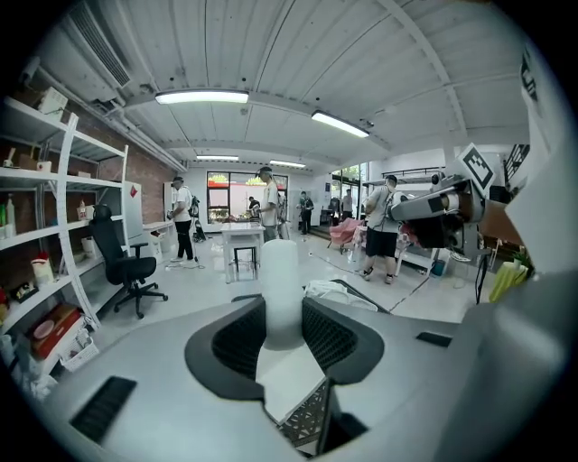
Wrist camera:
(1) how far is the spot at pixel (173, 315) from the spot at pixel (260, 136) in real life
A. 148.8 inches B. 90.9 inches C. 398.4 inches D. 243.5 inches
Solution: A
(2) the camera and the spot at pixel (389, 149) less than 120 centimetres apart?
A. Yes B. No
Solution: B
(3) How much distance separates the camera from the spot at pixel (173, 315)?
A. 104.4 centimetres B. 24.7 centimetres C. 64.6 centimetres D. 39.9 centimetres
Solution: A
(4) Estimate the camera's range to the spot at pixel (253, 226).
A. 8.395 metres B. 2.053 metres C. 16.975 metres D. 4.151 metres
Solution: B
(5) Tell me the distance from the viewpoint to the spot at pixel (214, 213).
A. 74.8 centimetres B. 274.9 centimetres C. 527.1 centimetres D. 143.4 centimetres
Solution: C
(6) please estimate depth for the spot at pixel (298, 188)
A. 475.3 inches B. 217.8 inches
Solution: B
